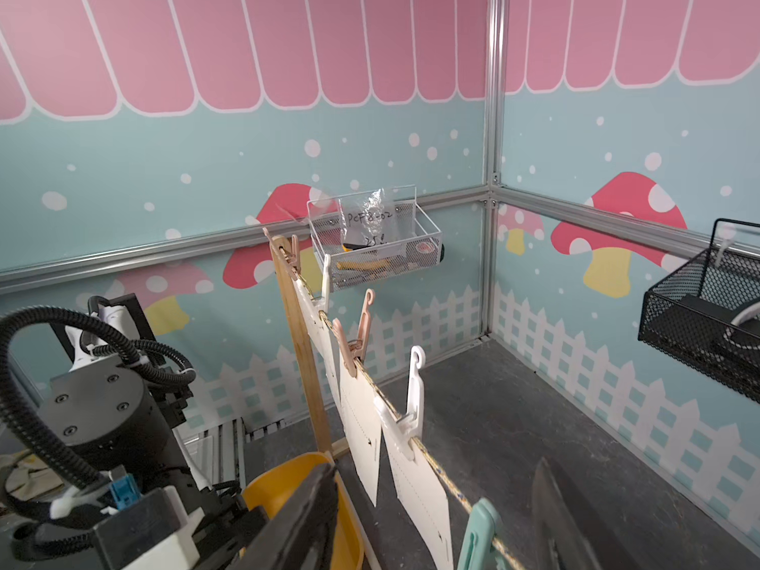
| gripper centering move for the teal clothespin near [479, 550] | 2 cm to the right, 9 cm down |
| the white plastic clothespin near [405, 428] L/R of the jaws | left |
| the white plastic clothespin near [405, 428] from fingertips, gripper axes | 2 cm to the left, 9 cm down, 10 cm forward |
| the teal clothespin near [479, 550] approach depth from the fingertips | 3 cm |
